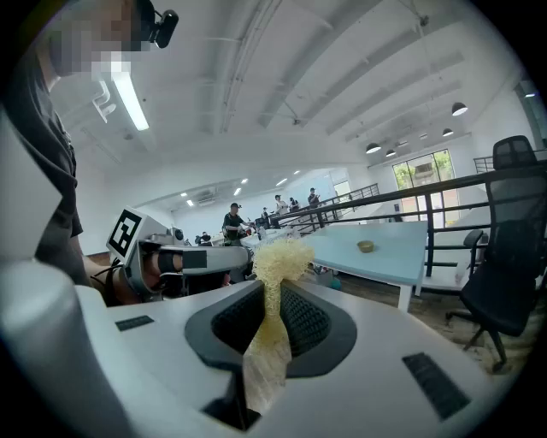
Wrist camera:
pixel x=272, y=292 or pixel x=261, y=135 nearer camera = Pixel x=272, y=292.
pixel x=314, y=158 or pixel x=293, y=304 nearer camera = Pixel x=293, y=304.
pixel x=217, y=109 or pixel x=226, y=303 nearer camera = Pixel x=226, y=303.
